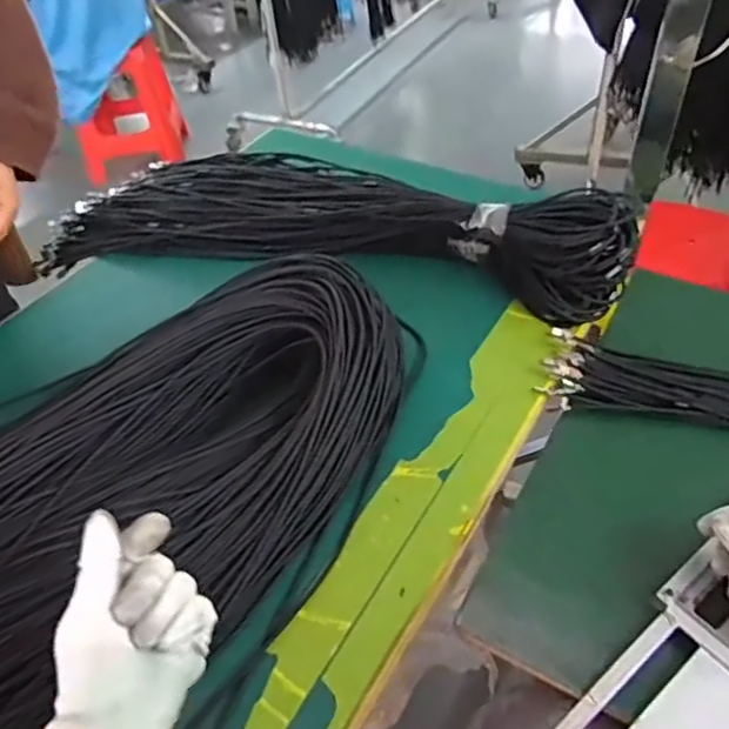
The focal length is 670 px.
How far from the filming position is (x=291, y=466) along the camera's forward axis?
1.809 feet

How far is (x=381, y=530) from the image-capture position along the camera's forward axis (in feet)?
1.83

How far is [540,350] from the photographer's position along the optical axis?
0.69 metres

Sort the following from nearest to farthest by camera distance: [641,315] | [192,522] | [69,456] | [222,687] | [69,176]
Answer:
[222,687] → [192,522] → [69,456] → [641,315] → [69,176]

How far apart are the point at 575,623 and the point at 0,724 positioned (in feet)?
1.34

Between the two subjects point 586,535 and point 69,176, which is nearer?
point 586,535

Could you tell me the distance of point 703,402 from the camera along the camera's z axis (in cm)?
63.4

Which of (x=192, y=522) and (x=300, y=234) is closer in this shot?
(x=192, y=522)

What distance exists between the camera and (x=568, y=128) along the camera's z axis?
217.0 centimetres

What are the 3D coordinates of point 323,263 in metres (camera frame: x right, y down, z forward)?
(-0.038, -0.093, 0.622)

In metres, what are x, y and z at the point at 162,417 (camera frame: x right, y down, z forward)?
(-0.185, 0.049, 0.614)

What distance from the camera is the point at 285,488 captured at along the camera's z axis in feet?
1.79

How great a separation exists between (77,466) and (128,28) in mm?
2066

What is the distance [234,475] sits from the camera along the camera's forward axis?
1.789 feet

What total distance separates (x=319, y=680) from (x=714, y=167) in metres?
1.77

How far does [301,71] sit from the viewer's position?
2401 mm

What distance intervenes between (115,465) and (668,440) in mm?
494

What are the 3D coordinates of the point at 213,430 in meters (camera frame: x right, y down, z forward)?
(-0.144, 0.063, 0.636)

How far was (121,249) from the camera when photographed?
2.795 feet

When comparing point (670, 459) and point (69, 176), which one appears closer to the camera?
point (670, 459)

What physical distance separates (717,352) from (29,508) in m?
0.72

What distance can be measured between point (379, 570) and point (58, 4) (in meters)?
2.19

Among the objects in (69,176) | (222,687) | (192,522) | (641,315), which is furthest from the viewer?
(69,176)
